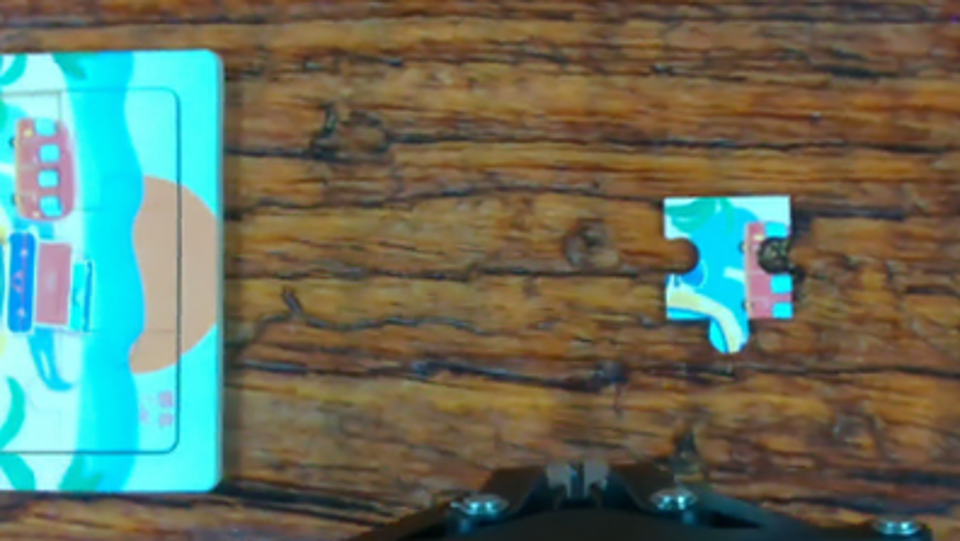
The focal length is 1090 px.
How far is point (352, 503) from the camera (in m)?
0.369
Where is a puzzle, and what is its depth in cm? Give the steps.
Location: (726, 294)
Edge pixels: (726, 196), (731, 352)
Span in the image = sqrt((731 - 726)^2 + (352 - 196)^2) = 156 px
True span: about 5.1 cm
Distance from the camera = focal length * true span / span in the image = 1090 * 5.1 / 156 = 35.6 cm
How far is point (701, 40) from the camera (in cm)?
36.7
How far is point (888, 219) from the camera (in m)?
0.361
